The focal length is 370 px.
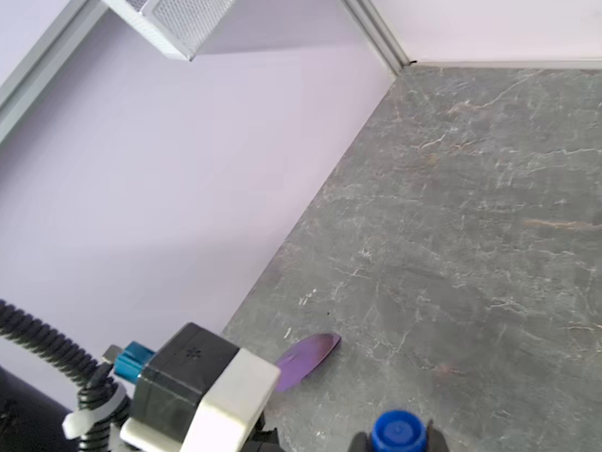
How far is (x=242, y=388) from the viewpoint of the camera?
15.6 cm

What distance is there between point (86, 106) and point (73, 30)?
3.40 inches

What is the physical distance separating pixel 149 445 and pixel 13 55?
1.791ft

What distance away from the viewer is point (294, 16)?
64.5 cm

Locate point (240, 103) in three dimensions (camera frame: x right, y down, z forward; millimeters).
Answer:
(-88, -185, 650)

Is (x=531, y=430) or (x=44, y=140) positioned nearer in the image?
(x=531, y=430)

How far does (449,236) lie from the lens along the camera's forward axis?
0.41 metres

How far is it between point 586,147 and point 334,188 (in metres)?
0.41

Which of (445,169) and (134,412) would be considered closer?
(134,412)

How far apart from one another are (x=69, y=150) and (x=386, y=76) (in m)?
0.52

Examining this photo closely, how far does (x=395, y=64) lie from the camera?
71.0cm

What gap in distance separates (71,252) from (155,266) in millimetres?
105

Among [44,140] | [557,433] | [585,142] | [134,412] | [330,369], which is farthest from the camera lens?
[44,140]

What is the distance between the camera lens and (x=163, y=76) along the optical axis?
60.9 centimetres

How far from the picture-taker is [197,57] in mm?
618

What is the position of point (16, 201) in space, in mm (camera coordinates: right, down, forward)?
(-357, -28, 596)

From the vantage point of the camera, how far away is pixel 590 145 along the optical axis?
324 mm

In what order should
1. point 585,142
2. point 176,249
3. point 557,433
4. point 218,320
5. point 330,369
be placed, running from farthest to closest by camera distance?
point 218,320 > point 176,249 > point 330,369 > point 585,142 > point 557,433

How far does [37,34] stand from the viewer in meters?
0.55

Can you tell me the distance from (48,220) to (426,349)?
54.1 centimetres

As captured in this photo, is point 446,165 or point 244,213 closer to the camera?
point 446,165

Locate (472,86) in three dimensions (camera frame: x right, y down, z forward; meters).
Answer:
(0.255, -0.196, 0.511)

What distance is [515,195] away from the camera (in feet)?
1.20
